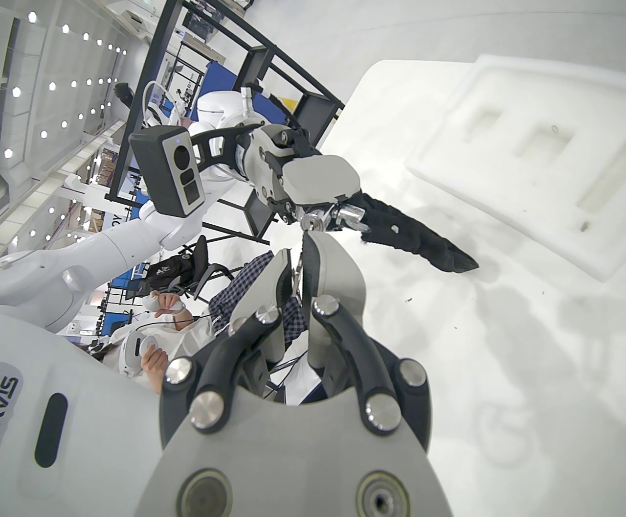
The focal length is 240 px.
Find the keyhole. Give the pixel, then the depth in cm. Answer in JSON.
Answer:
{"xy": [311, 223], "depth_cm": 16.8}

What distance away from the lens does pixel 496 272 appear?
30.4 centimetres

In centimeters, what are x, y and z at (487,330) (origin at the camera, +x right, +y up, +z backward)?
(24.2, -11.7, -29.7)

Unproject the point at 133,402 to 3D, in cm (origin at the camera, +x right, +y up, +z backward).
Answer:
(-23.1, -21.3, -29.2)

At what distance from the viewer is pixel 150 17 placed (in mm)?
4379

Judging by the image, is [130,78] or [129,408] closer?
[129,408]

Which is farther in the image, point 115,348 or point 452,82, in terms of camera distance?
point 115,348

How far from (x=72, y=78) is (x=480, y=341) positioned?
7.197m

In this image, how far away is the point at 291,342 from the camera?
0.861 meters

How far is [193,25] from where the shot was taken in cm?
401.0

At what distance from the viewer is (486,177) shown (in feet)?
1.028

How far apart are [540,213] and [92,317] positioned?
577.6 cm

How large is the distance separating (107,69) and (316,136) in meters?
6.480

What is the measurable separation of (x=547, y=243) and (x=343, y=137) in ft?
1.639

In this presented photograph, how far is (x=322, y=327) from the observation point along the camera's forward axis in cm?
8.2

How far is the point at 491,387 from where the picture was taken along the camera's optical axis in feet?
0.902

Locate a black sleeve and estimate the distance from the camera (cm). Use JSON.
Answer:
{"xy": [414, 239], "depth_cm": 17.7}

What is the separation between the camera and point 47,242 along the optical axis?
4672 mm
